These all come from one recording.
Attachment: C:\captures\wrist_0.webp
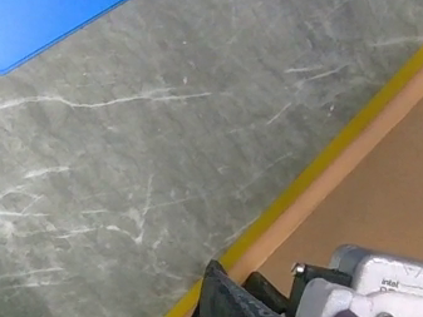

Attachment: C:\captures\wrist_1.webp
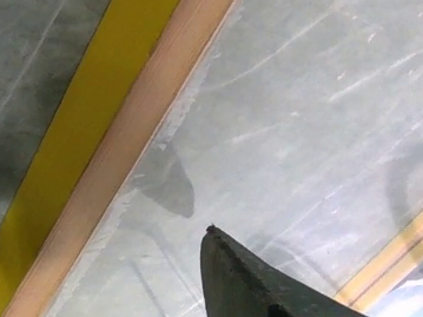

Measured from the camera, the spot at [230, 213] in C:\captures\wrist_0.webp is 36.1 centimeters away.
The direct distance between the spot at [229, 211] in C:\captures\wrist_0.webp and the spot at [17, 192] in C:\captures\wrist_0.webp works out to 13.6 centimeters.
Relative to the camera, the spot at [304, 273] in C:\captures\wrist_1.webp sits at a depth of 33.7 centimeters.
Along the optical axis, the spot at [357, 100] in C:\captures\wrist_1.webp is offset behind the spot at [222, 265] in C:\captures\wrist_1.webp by 9.8 centimeters.
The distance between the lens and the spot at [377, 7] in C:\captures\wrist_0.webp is 36.4 centimeters.
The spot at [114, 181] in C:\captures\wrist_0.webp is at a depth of 33.8 centimeters.
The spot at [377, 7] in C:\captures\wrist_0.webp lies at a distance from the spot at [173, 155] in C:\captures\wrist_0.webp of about 15.4 centimeters.
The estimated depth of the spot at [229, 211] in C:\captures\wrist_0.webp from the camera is 36.1 centimeters.
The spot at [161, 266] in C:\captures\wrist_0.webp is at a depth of 35.4 centimeters.
